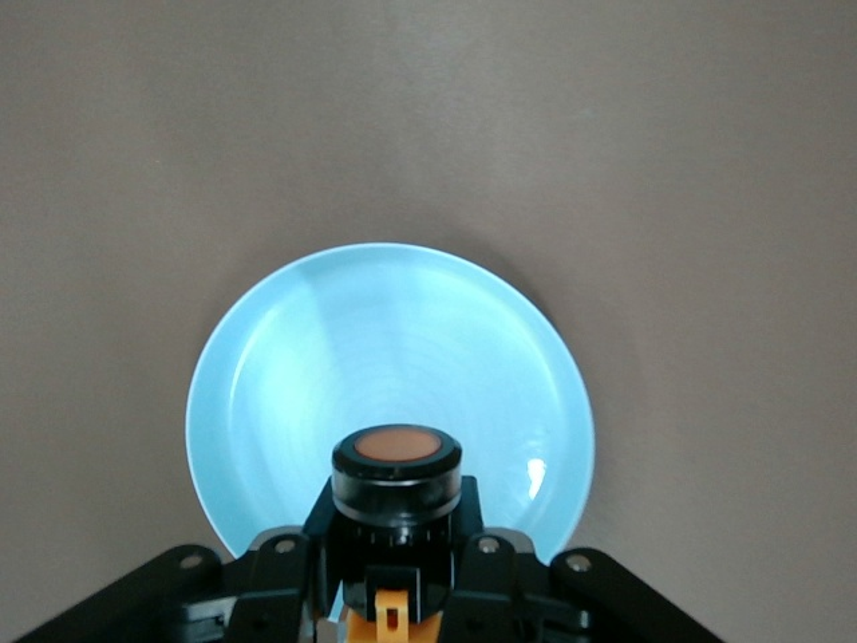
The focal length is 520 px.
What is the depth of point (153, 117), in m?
0.236
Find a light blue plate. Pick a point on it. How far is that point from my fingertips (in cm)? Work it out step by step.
Where the fingertips would meet: pixel (400, 523), depth ≈ 16.4 cm
Light blue plate: pixel (362, 335), depth ≈ 24.1 cm
Ahead = object depth - fingertip depth = 24.1 - 16.4 = 7.7 cm
Right of the fingertips ≈ -2.2 cm
Down from the fingertips ≈ -5.8 cm
Straight-line distance = √(ahead² + right² + down²) = √(7.7² + (-2.2)² + (-5.8)²) = 9.9 cm
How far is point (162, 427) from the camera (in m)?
0.260
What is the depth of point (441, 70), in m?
0.226
